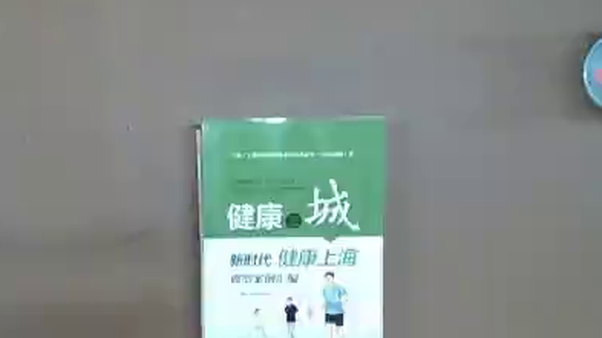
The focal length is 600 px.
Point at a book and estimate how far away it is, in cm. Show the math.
Pixel: (293, 188)
Edge pixels: (201, 242), (382, 242)
Apparent span = 382 - 201 = 181 px
Actual span ≈ 17.3 cm
Depth = focal length × actual span / apparent span = 600 × 17.3 / 181 = 57.3 cm
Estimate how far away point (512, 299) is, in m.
0.617
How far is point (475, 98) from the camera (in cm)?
60.3
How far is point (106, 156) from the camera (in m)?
0.598
